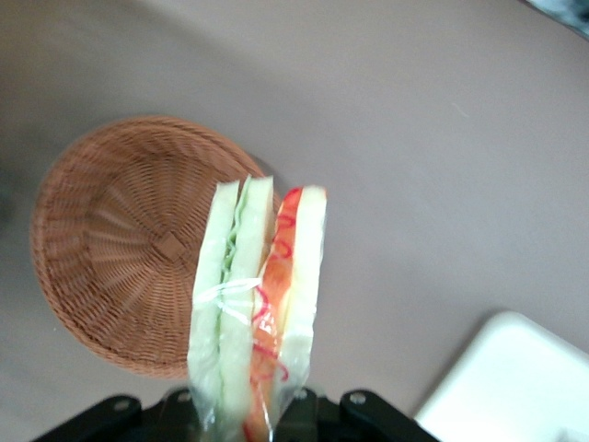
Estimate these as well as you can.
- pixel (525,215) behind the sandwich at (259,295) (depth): 29.8 cm
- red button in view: N
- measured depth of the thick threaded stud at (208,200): Thick threaded stud not visible
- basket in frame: Y
